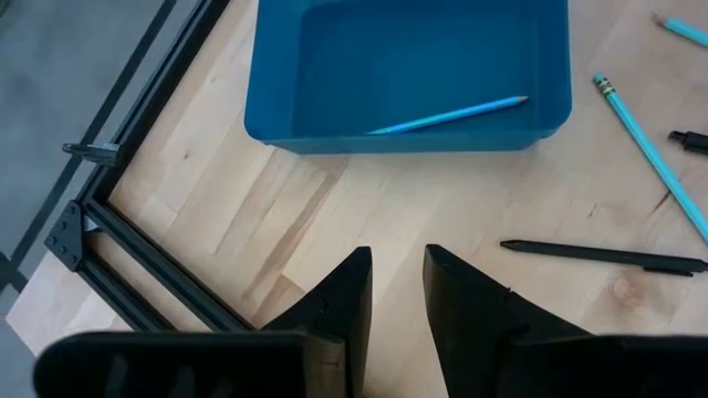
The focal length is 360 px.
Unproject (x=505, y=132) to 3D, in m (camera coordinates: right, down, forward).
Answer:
(0.109, -0.052, 0.262)

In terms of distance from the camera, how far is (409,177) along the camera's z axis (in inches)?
13.11

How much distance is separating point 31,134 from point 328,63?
210.8cm

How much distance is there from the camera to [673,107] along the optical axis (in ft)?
0.930

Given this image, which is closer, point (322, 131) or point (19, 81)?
point (322, 131)

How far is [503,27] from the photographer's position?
0.331 m

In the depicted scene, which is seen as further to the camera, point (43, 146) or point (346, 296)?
point (43, 146)

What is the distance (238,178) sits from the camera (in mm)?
383

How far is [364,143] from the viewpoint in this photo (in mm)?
302

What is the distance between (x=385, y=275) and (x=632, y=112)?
24.7 centimetres

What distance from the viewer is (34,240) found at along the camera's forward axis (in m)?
1.638

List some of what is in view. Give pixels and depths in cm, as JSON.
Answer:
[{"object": "blue bin", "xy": [331, 111], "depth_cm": 36.6}]

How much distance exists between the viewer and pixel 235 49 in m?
0.411

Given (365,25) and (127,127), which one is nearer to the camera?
(365,25)

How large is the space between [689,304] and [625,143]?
0.129m

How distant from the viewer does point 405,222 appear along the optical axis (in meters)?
0.327

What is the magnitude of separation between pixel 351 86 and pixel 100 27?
79.35 inches

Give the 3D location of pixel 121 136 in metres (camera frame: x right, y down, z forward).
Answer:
(-0.275, -0.077, 0.414)
